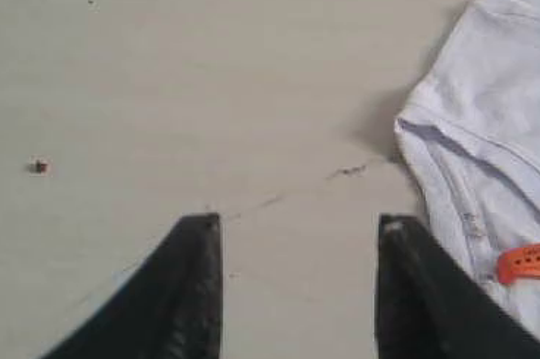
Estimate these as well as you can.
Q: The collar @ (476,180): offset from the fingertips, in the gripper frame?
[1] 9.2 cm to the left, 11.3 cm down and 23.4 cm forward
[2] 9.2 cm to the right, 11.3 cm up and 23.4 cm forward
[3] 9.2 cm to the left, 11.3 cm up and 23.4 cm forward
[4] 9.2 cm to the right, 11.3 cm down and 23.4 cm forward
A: 4
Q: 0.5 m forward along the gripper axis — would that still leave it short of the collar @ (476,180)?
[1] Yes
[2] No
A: 2
